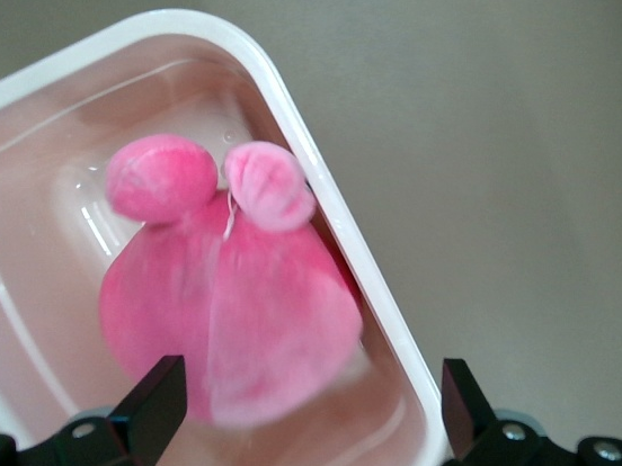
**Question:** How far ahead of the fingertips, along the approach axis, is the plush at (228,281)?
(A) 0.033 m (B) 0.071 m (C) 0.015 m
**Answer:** B

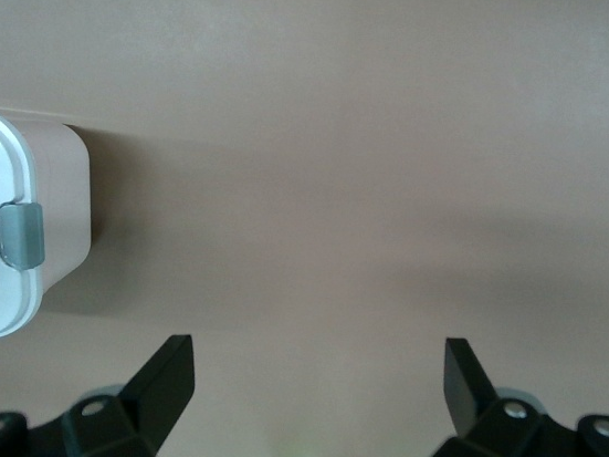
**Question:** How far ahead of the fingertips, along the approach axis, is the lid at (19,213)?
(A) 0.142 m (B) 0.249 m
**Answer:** B

